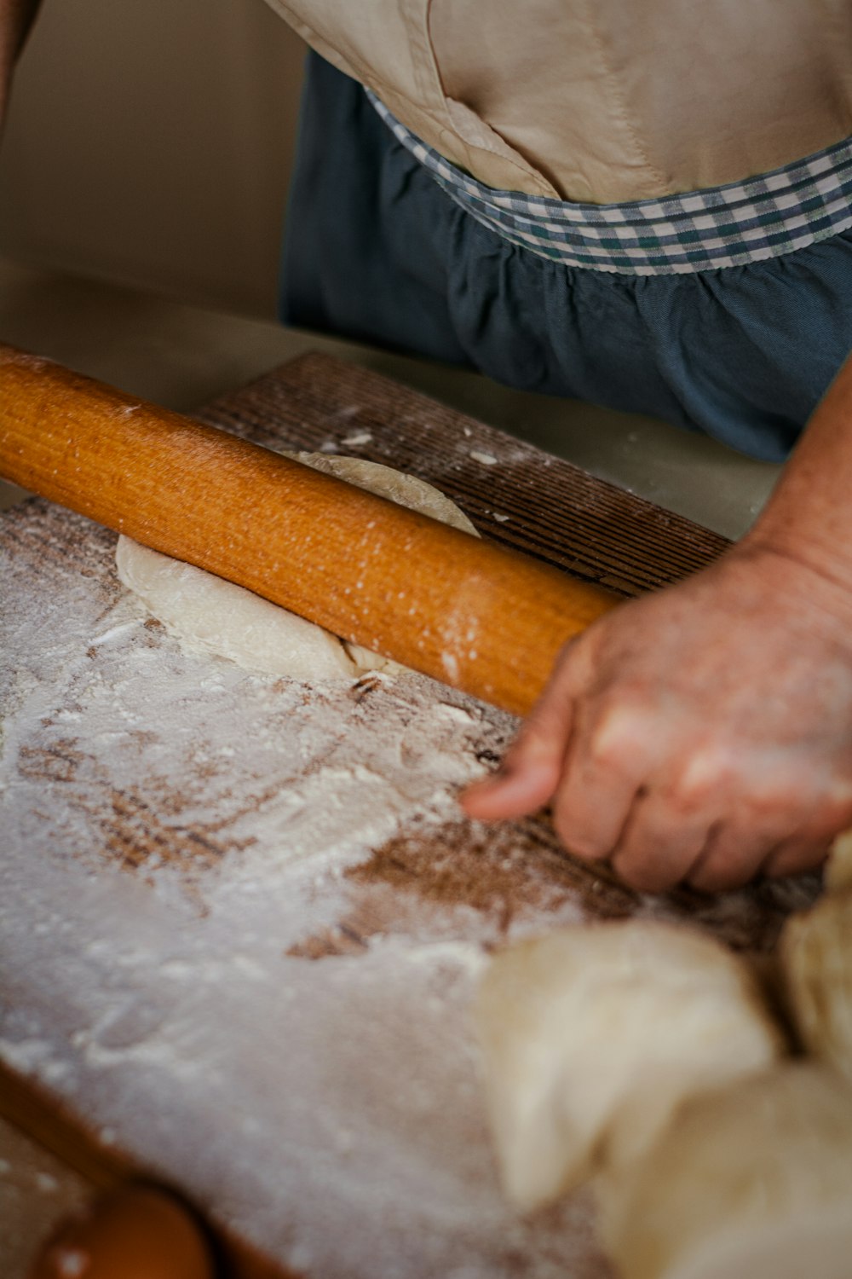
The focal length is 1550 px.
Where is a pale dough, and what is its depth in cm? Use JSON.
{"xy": [253, 614], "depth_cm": 55.7}
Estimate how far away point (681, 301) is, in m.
0.63
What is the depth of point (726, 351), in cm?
64.5
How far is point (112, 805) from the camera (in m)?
0.50
